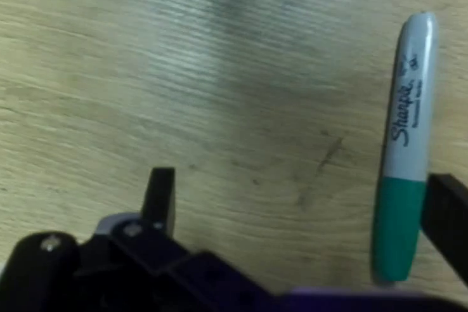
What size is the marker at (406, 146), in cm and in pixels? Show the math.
Actual span ≈ 13.7 cm
Edge pixels: (389, 280), (425, 12)
Span in the image = √((425 - 389)² + (280 - 12)²) = 270 px
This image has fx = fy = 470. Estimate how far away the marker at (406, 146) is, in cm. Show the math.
Distance = focal length × actual span / span in the image = 470 × 13.7 / 270 = 23.8 cm
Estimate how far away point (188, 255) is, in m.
0.099
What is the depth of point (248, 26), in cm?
25.2
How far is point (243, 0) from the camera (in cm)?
25.2
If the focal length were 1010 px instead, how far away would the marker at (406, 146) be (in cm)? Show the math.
Distance = focal length × actual span / span in the image = 1010 × 13.7 / 270 = 51.2 cm
